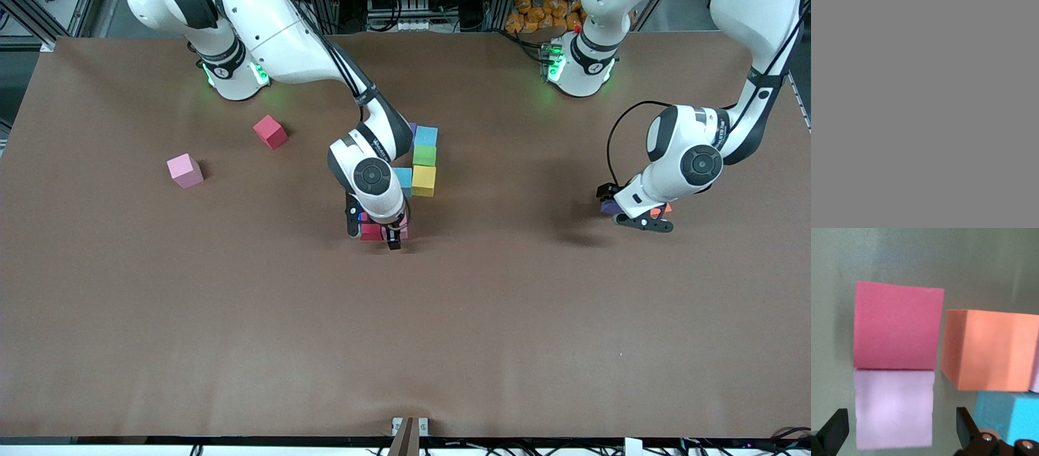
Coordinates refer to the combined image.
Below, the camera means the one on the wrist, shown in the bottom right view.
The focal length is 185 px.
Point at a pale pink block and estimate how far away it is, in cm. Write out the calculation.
Position in the image: (894, 408)
Endpoints: (855, 409), (932, 410)
Apparent span = sqrt((932 - 855)^2 + (410 - 409)^2) = 77 px
Actual span: about 5.6 cm
Depth = focal length * actual span / apparent span = 185 * 5.6 / 77 = 13.5 cm
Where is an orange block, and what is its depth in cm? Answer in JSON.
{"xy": [989, 349], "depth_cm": 13.9}
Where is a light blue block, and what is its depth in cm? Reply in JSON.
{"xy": [1020, 413], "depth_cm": 14.8}
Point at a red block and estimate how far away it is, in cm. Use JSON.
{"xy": [898, 325], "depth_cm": 12.6}
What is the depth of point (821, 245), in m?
0.167
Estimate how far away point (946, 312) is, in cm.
18.9
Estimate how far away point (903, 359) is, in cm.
13.0
